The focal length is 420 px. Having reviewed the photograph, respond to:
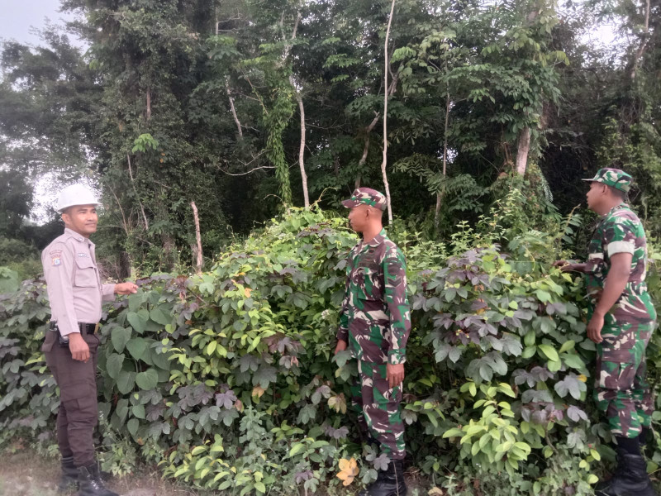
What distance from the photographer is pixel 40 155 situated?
1981cm

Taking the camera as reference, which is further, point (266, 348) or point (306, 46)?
point (306, 46)

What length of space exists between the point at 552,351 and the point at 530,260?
0.64 metres

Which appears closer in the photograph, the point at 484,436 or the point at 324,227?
the point at 484,436

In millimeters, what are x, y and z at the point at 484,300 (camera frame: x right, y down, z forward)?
(859, 293, 2324)

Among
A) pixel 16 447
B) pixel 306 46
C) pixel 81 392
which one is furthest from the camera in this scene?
pixel 306 46

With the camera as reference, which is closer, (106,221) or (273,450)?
(273,450)

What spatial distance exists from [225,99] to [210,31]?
7.40 ft

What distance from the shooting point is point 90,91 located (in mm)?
18969

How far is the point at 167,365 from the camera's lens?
2.69 meters

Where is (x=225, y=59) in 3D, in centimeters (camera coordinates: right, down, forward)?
(-323, -578, 1276)

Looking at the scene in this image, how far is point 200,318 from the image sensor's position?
272 cm

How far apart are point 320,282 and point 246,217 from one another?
581 inches

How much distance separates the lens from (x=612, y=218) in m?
2.33

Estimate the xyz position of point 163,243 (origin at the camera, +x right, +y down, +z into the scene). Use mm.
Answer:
(-5263, -143, 13109)

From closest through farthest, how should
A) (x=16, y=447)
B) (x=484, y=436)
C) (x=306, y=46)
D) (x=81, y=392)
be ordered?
(x=484, y=436)
(x=81, y=392)
(x=16, y=447)
(x=306, y=46)

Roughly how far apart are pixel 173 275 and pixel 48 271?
935mm

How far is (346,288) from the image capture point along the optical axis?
2.66m

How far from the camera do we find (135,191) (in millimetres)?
12586

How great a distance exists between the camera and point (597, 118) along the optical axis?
38.9 feet

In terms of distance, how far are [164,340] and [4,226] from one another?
24553mm

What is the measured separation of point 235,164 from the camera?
1490cm

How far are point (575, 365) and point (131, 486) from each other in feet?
9.09
